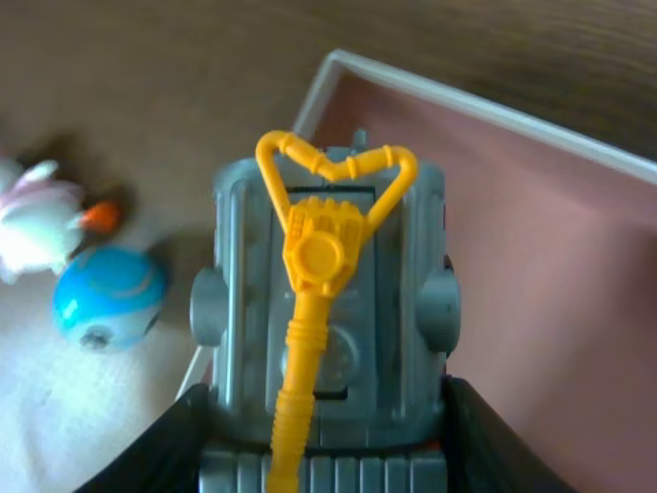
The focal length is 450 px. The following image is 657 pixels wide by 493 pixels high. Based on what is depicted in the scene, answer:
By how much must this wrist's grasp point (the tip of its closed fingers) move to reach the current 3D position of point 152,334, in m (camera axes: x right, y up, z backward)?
(-0.110, -0.023, -0.189)

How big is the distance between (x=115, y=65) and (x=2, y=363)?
236mm

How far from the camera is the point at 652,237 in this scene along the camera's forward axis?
0.675ft

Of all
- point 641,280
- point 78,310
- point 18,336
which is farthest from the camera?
point 18,336

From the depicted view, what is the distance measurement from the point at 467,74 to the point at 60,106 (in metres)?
0.28

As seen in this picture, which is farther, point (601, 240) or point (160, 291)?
point (160, 291)

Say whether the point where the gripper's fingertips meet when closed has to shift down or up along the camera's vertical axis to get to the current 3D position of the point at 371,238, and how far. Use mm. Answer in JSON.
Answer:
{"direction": "up", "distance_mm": 36}

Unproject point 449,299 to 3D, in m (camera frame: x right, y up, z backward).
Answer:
(0.020, -0.009, -0.076)

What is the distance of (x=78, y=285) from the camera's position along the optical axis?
0.757 ft

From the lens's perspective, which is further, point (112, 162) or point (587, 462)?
point (112, 162)

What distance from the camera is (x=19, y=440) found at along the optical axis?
1.036ft

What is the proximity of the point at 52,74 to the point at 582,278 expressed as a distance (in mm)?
363

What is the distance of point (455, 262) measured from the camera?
0.23 m

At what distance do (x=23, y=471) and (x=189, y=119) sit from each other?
0.927 feet

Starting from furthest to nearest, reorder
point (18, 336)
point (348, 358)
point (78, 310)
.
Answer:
point (18, 336)
point (78, 310)
point (348, 358)

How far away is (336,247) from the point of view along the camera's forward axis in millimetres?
66

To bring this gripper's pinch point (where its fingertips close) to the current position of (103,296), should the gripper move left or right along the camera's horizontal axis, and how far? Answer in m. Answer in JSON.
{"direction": "left", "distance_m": 0.116}

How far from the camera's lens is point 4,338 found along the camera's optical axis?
0.32m

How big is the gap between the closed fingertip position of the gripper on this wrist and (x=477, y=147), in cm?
17.5

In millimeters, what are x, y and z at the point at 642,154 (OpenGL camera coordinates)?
(145, 43, -209)

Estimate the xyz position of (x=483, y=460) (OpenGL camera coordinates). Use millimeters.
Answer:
(21, -29, -62)

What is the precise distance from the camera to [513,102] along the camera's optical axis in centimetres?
22.4

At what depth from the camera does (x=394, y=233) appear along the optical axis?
0.08 meters

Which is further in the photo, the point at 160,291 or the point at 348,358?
the point at 160,291

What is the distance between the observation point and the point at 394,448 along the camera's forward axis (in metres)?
0.07

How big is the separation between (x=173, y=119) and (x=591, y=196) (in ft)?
0.79

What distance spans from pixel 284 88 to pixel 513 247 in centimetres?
15.5
